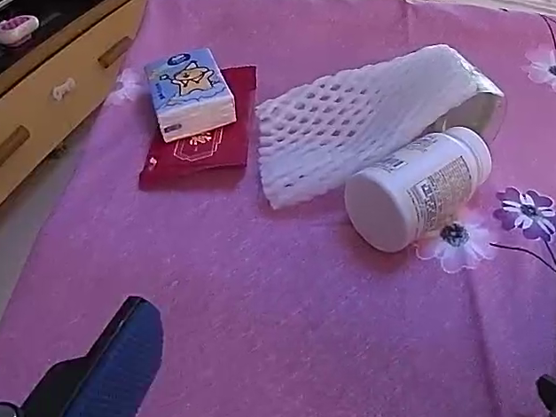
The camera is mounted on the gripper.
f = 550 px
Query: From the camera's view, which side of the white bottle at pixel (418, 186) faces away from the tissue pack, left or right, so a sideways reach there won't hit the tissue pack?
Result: right
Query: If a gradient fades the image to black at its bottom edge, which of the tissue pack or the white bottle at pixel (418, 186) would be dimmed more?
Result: the white bottle
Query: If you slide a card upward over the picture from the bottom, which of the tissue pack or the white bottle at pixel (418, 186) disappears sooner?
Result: the white bottle
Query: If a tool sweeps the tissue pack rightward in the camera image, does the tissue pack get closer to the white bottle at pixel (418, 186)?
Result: yes
